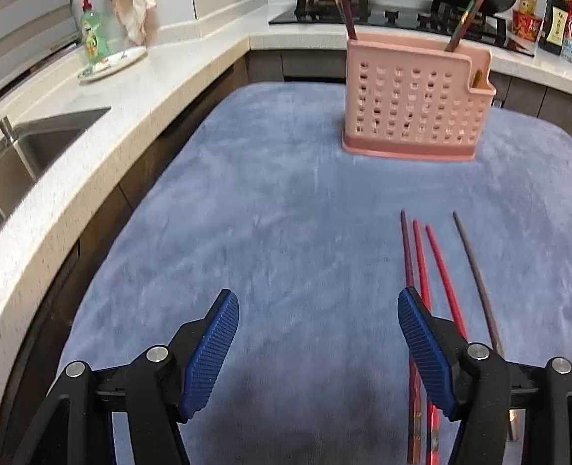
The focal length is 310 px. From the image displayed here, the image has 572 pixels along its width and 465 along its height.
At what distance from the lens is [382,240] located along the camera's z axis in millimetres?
282

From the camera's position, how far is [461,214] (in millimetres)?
292

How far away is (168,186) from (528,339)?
0.422 m

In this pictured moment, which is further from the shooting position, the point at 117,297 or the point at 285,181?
the point at 285,181

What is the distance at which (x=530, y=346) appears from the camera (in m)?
0.190

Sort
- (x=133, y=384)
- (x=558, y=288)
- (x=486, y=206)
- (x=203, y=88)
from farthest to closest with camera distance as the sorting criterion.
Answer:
1. (x=203, y=88)
2. (x=486, y=206)
3. (x=558, y=288)
4. (x=133, y=384)

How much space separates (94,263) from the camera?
32.9cm

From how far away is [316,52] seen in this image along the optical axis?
643 mm

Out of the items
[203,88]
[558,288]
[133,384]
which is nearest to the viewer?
[133,384]

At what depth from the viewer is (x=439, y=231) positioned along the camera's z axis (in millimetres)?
282

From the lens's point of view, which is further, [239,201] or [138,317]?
[239,201]

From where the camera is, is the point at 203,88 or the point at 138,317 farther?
the point at 203,88

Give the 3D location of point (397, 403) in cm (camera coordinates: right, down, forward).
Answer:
(7.7, 12.7, 18.7)

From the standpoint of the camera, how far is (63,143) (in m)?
0.370

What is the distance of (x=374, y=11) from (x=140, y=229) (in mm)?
939

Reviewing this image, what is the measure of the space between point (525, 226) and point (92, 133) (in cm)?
59.0

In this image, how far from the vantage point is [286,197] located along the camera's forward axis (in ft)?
1.077

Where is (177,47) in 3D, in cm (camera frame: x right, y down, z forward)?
(-28.5, -45.2, 63.0)

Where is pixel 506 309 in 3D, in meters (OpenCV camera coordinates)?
(0.196, 0.074, 0.218)

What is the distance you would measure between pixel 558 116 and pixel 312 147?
76.4 centimetres

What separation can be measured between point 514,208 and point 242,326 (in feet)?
1.071

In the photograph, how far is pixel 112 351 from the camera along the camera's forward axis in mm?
227

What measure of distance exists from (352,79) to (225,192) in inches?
7.51
